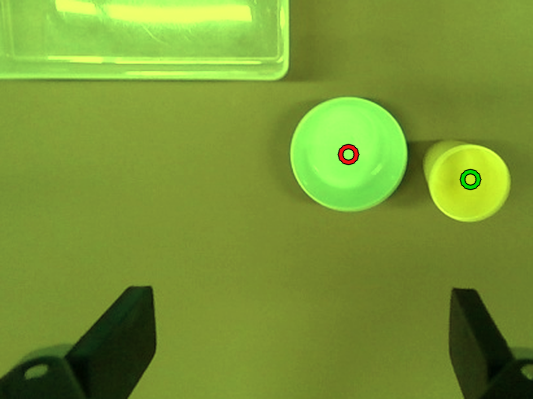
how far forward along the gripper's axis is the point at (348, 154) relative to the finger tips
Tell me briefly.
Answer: Close to 39.0 cm.
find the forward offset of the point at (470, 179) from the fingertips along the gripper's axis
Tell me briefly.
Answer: Something like 35.6 cm.
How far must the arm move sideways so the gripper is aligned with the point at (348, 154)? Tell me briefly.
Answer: For the point at (348, 154): 2.6 cm right.
